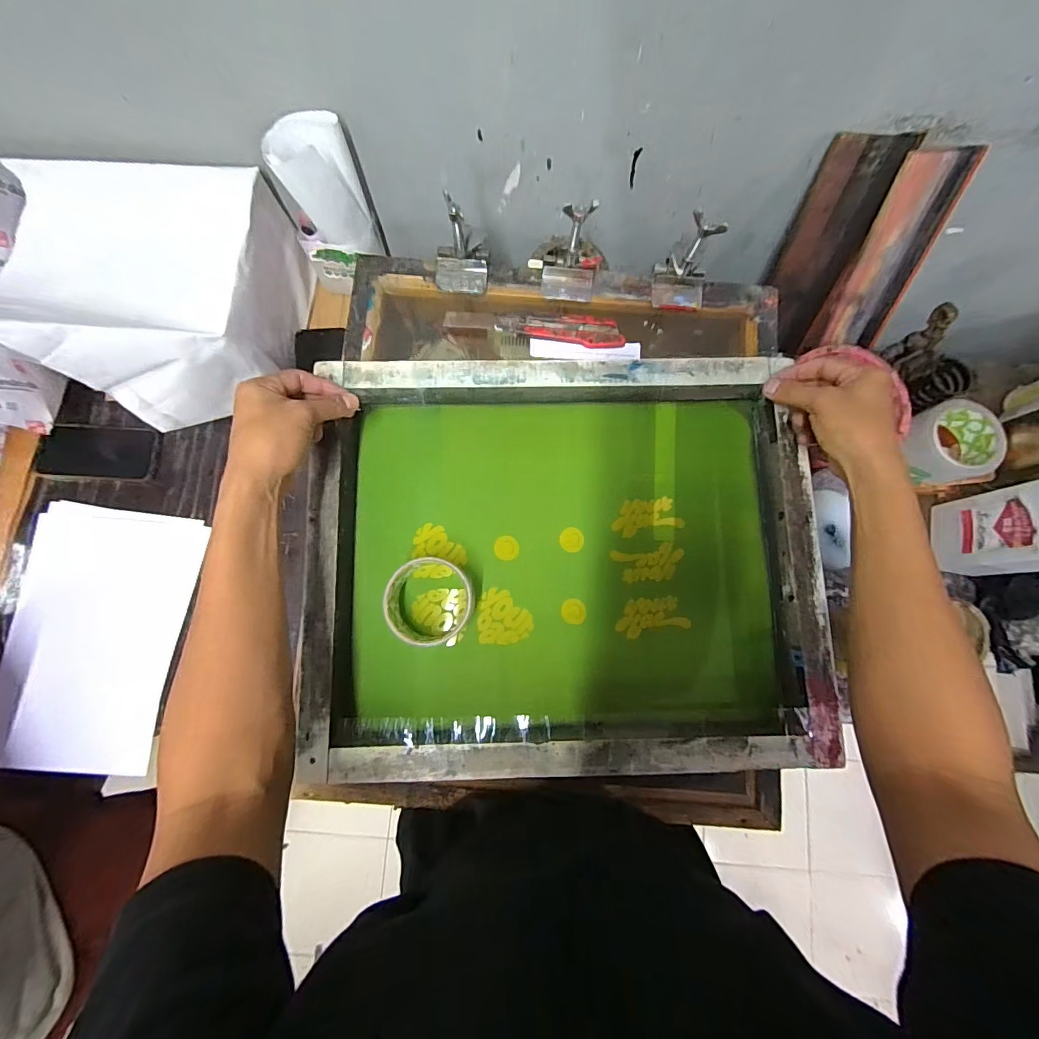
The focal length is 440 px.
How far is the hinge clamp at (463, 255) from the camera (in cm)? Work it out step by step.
Opposite edges: (451, 196), (440, 291)
Real span parallel to the image plane ≈ 10.5 cm
Apparent span = √((451 − 440)² + (291 − 196)²) = 96 px
Distance from the camera = focal length × real span ÷ apparent span = 440 × 10.5 ÷ 96 = 48.1 cm
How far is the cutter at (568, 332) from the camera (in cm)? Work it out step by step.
Opposite edges: (496, 319), (625, 339)
Real span parallel to the image plane ≈ 14.9 cm
Apparent span = √((625 − 496)² + (339 − 319)²) = 131 px
Distance from the camera = focal length × real span ÷ apparent span = 440 × 14.9 ÷ 131 = 50.0 cm
